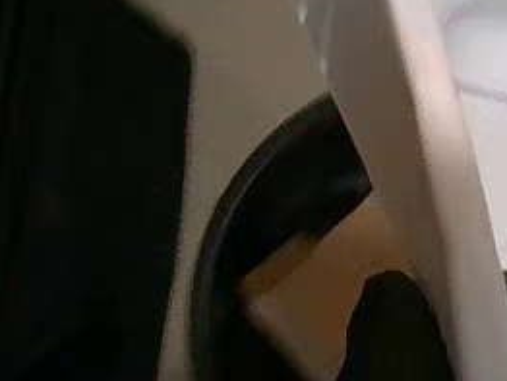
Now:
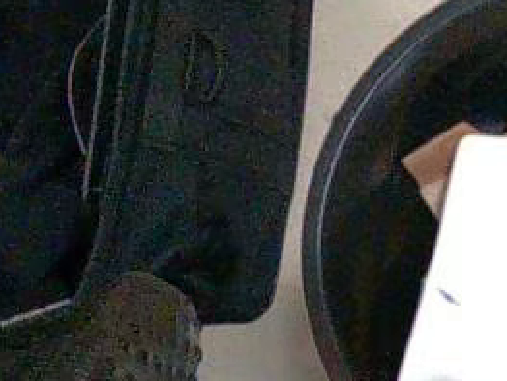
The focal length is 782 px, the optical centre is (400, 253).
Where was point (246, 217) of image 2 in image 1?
[130, 301]
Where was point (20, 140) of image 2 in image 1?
out of view
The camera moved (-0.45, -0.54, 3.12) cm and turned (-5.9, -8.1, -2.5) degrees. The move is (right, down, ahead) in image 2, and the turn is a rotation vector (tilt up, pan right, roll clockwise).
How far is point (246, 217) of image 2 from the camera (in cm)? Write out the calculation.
Same point in image 1: (130, 301)
Lens distortion: small
With the camera's turn undone = (130, 301) rotated by (5.9, 8.1, 2.5) degrees = (249, 211)
Disparity in y = 211 - 217 = -6 px, too small to triangulate
Depth ≈ 54.0 cm
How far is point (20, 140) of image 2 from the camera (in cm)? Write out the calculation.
Same point in image 1: out of view, so can't triangulate
Depth ≈ 45.3 cm
